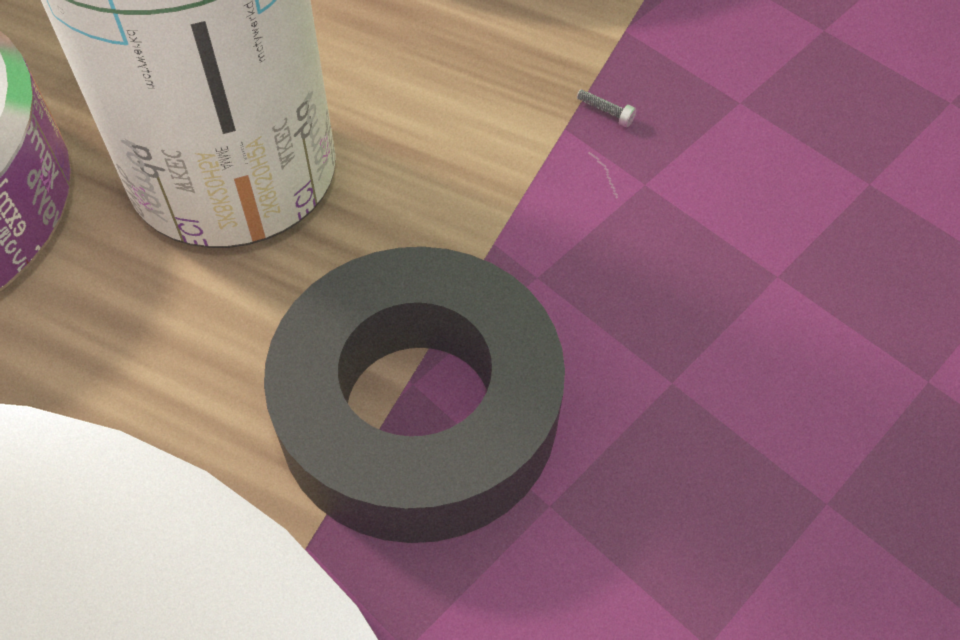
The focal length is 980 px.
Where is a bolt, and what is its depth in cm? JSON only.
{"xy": [609, 107], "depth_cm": 26.6}
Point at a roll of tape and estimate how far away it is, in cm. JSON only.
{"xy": [388, 321], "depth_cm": 21.6}
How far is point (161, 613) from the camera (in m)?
0.18
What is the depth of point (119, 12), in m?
0.18
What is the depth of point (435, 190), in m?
0.25
